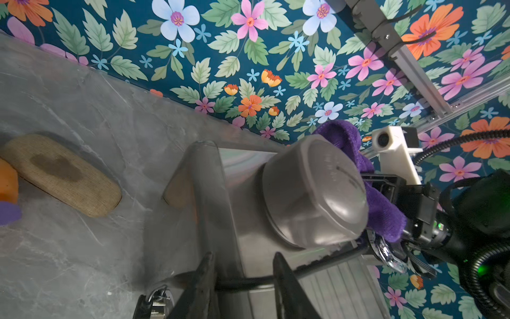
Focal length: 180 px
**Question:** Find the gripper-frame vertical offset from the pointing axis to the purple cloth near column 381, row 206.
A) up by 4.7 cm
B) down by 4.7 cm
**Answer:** B)

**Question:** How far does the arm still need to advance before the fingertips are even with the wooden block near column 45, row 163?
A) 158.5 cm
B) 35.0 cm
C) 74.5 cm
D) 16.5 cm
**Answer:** D)

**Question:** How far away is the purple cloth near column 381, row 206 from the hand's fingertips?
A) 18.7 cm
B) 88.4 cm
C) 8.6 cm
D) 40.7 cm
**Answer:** A)

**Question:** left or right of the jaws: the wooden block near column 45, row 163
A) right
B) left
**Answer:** B)

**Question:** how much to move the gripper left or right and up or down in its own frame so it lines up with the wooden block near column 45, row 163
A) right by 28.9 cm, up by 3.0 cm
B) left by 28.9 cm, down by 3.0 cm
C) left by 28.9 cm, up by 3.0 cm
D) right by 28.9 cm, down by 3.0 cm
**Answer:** B)

